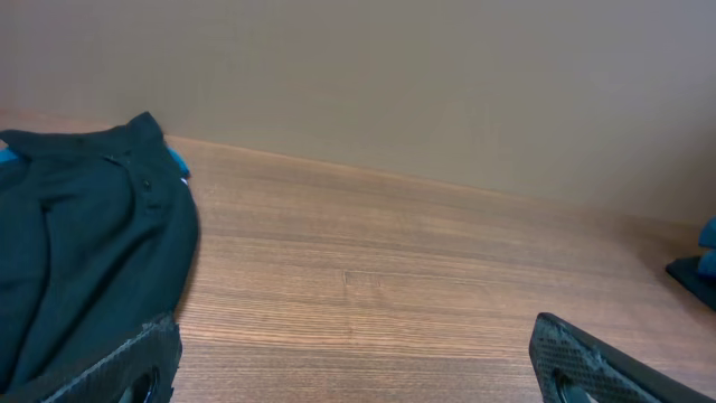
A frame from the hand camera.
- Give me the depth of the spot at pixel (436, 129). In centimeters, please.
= 61.9
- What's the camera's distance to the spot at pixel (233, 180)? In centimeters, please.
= 49.6
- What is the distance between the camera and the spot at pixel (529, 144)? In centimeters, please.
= 65.7
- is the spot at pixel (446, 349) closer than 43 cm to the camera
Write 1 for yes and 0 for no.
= 1
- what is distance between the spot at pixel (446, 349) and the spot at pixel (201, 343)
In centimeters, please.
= 20.9
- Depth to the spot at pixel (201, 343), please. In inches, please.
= 10.8
